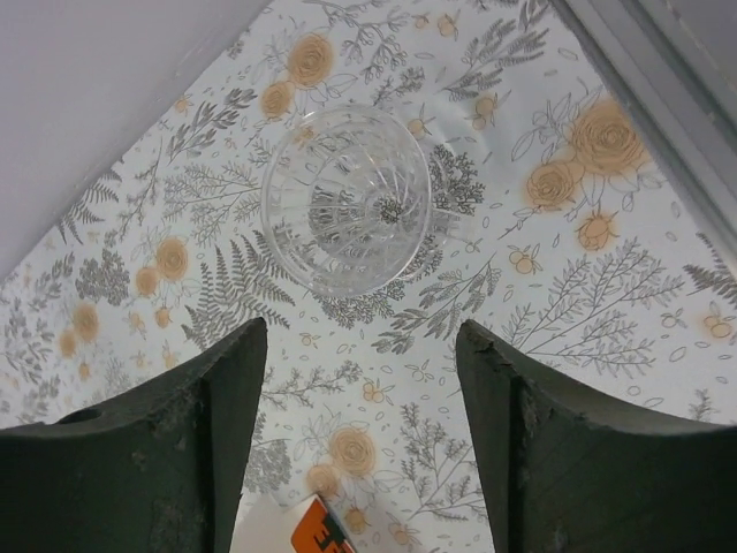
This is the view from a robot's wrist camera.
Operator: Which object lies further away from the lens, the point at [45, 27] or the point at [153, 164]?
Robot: the point at [153, 164]
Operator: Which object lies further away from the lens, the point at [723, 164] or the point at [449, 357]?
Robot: the point at [449, 357]
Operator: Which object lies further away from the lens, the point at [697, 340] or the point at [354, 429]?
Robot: the point at [354, 429]
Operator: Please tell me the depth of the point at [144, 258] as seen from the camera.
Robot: 434 mm
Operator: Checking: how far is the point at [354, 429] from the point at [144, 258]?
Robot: 260 mm
